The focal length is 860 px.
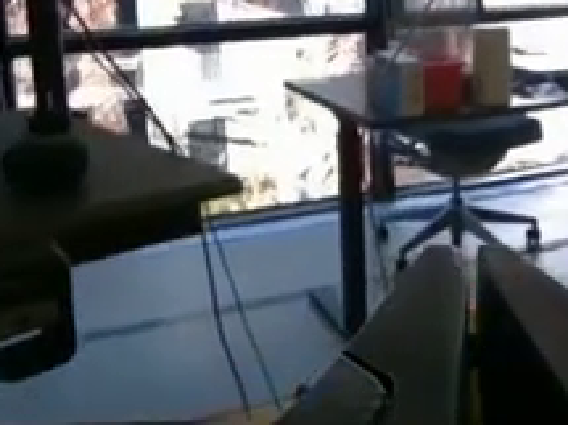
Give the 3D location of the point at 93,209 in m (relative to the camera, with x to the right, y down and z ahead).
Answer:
(-0.186, -0.005, 0.891)

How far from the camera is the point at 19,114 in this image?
1.274 metres

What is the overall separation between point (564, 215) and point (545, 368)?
3.678 metres

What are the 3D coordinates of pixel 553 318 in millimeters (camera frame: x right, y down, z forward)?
(26, 10, 80)

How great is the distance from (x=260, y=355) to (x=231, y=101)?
4.367 ft

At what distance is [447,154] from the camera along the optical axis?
2.806 meters

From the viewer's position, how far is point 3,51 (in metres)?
3.277

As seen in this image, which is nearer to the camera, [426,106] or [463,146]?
[426,106]

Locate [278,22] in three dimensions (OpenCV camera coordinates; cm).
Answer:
(-1.6, -81.6, 363.8)

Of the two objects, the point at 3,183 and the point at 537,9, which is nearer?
the point at 3,183

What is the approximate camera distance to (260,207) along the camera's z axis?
3.823m

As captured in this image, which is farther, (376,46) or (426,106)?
(376,46)

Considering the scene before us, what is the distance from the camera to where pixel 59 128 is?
1.217m

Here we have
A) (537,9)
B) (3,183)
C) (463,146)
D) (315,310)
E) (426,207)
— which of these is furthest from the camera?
(537,9)

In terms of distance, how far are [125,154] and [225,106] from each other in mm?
2632

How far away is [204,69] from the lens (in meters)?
3.614

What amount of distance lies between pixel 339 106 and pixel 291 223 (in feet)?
5.118

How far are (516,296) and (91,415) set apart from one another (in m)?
2.524

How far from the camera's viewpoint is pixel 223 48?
3.611m

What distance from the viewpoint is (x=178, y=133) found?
3.673 m

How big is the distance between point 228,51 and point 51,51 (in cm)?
236.1

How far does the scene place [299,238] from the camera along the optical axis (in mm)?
3616

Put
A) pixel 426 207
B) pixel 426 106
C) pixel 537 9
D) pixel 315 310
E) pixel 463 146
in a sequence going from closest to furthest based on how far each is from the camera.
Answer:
pixel 426 106, pixel 463 146, pixel 315 310, pixel 426 207, pixel 537 9
